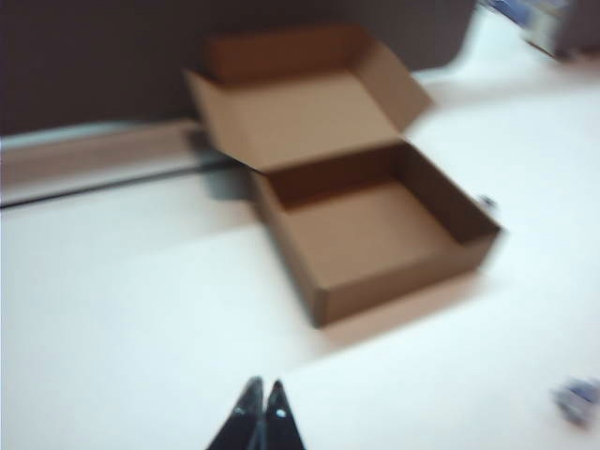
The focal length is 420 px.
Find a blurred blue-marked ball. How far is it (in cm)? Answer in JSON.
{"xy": [577, 402], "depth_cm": 36.5}
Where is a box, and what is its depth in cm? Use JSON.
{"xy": [375, 235], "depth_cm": 50.3}
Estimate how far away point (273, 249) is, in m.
0.48
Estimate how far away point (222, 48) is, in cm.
58.3
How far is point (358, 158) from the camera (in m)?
0.53
